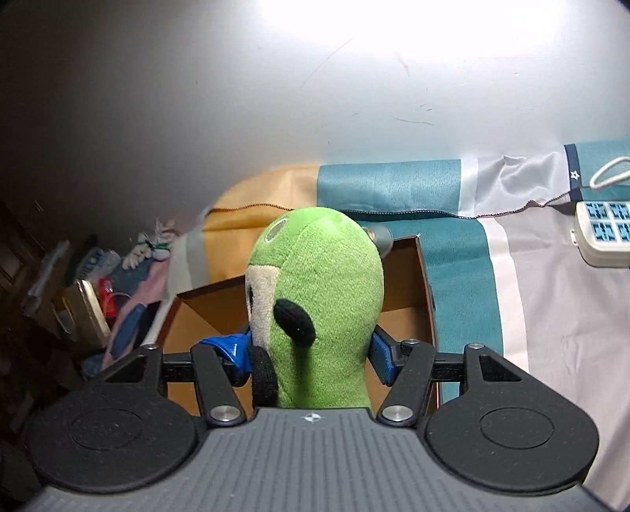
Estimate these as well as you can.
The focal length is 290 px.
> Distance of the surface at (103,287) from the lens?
0.69m
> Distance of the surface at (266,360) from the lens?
0.11m
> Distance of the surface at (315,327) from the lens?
0.11m
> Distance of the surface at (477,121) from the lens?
0.38m
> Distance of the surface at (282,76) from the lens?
0.42m
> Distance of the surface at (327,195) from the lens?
0.50m
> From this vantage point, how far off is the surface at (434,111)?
0.39m
